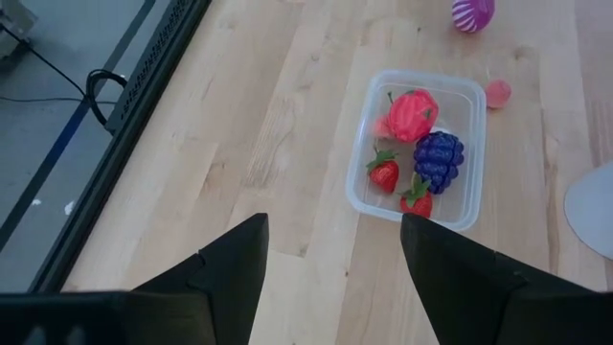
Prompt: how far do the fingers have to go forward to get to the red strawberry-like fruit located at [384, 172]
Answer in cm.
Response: 21.2

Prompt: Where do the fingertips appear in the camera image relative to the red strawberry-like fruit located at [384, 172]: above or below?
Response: below

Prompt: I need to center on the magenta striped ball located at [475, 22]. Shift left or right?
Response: right

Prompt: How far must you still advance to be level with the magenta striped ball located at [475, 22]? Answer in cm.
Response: 35.3

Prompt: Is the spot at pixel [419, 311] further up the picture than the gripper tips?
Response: no

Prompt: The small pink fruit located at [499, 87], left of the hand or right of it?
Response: right

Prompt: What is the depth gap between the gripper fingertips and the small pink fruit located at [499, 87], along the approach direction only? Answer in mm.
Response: 277

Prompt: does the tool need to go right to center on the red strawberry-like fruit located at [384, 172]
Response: yes

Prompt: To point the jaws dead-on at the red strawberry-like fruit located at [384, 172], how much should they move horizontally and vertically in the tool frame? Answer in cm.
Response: right: 6.8, then down: 5.2

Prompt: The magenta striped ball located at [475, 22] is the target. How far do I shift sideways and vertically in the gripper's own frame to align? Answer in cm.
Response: right: 20.8, then up: 10.7

